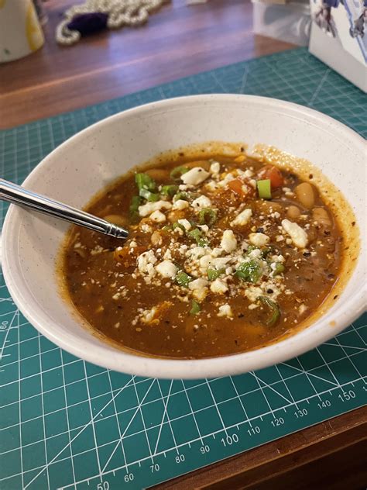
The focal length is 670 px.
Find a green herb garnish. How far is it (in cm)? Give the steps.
Location: (271, 310)
Edge pixels: (265, 296), (276, 322)
Span in pixels = √((276 − 265)² + (322 − 296)²) = 28 px
Physical span ≈ 1.1 cm
Distance = focal length × physical span ÷ span in pixels = 670 × 1.1 ÷ 28 = 26.3 cm
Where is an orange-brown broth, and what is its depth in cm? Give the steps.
Location: (176, 318)
Edge pixels: (67, 288), (339, 264)
Span in pixels = √((339 − 67)² + (288 − 264)²) = 273 px
Physical span ≈ 11.3 cm
Distance = focal length × physical span ÷ span in pixels = 670 × 11.3 ÷ 273 = 27.7 cm
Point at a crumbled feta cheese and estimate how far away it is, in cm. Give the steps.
Location: (153, 207)
Edge pixels: (138, 211), (170, 203)
Span in pixels = √((170 − 138)² + (211 − 203)²) = 33 px
Physical span ≈ 1.5 cm
Distance = focal length × physical span ÷ span in pixels = 670 × 1.5 ÷ 33 = 30.5 cm
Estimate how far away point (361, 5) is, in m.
0.35
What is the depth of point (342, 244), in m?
0.29
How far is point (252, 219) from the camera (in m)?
0.30
